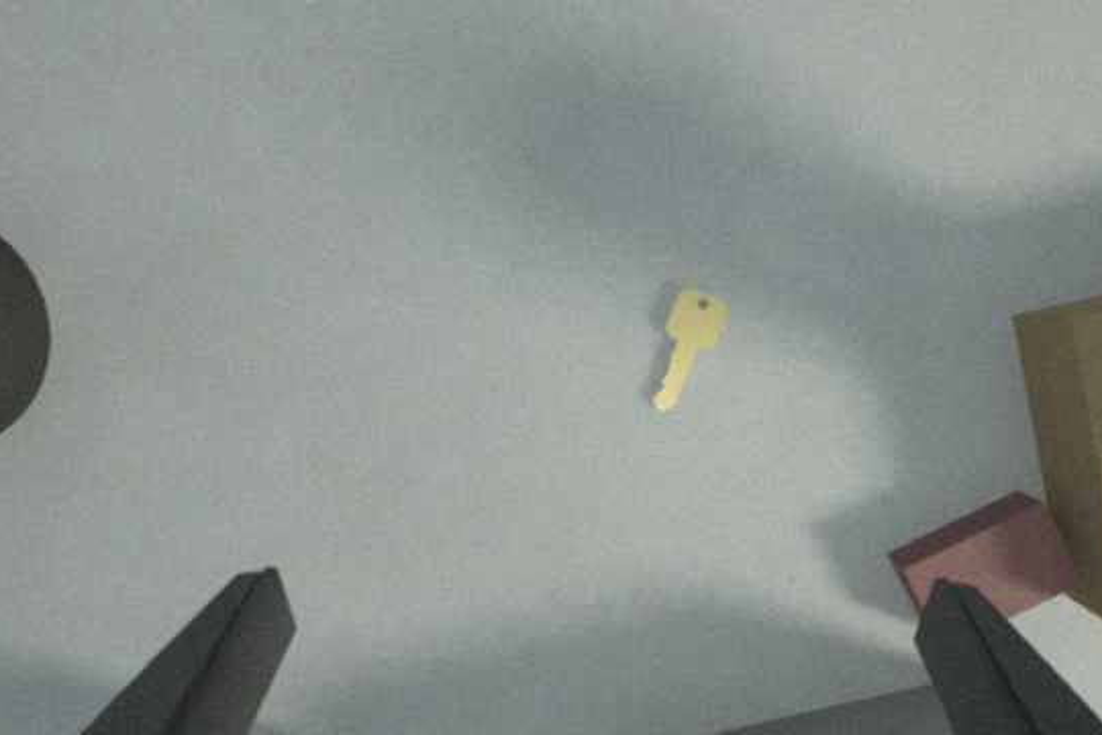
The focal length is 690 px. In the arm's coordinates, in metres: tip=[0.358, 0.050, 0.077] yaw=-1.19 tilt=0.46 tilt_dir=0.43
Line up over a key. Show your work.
Key: at (688, 337)
Spot straight below the gripper: (617, 418)
Error right in the image ≈ 0.025 m
Error up in the image ≈ 0.030 m
Image right, in the arm's axes = (cos(yaw), sin(yaw)) = (cos(-1.19), sin(-1.19)) = (0.372, -0.928)
Image up, in the arm's axes = (-sin(yaw), cos(yaw)) = (0.928, 0.372)
Move = error right · image right + error up · image up = 0.025 · (0.372, -0.928) + 0.030 · (0.928, 0.372) = (0.037, -0.012) m
New position = tip + move = (0.358, 0.050) + (0.037, -0.012) = (0.395, 0.038) m
Distance to move = √(0.037² + (-0.012)²) = 0.039 m
Lined up before moving (within 0.02 m)? 0.039 ≥ 0.02, so no
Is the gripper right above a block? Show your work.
Block: at (992, 556)
Spot straight below the gripper: (617, 418)
Error right in the image ≈ 0.128 m
Error up in the image ≈ -0.043 m
Image right, in the arm's axes = (cos(yaw), sin(yaw)) = (cos(-1.19), sin(-1.19)) = (0.372, -0.928)
Image up, in the arm's axes = (-sin(yaw), cos(yaw)) = (0.928, 0.372)
Move = error right · image right + error up · image up = 0.128 · (0.372, -0.928) + (-0.043) · (0.928, 0.372) = (0.008, -0.135) m
New position = tip + move = (0.358, 0.050) + (0.008, -0.135) = (0.366, -0.085) m
Distance to move = √(0.008² + (-0.135)²) = 0.135 m
Lined up (within 0.02 m)? 0.135 ≥ 0.02, so no
